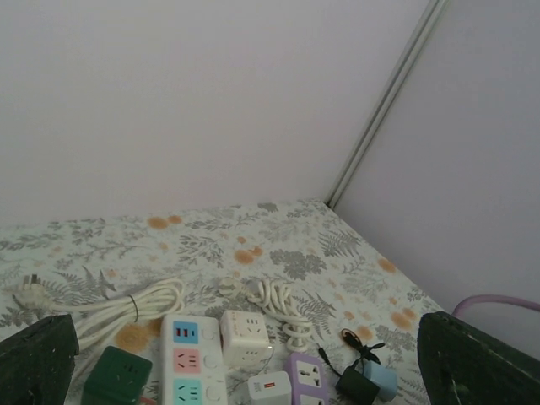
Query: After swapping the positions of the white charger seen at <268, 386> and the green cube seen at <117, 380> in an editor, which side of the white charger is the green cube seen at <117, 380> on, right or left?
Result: right
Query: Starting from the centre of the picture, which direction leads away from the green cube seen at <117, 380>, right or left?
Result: right
